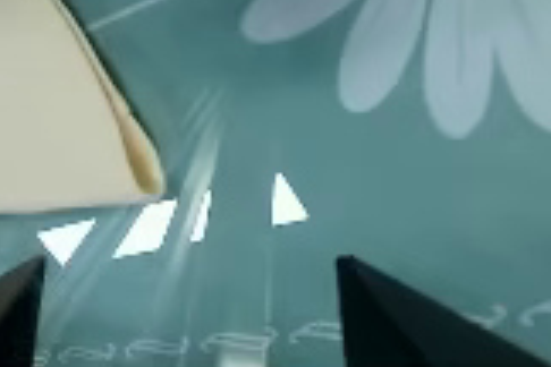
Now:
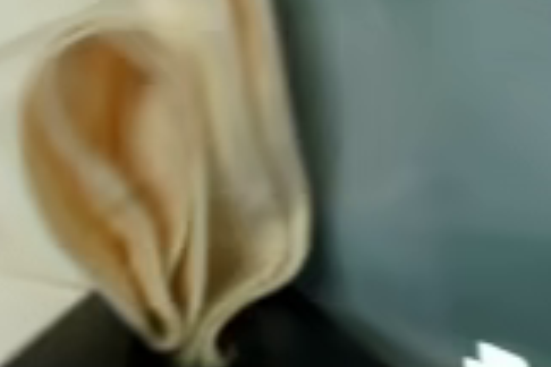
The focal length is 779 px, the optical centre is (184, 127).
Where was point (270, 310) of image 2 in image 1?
on the gripper
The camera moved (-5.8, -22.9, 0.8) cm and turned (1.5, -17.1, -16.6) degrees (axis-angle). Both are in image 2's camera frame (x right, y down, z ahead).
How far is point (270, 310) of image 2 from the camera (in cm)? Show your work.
Match in image 1: it moves with the camera, so can't triangulate
Depth: about 15.7 cm
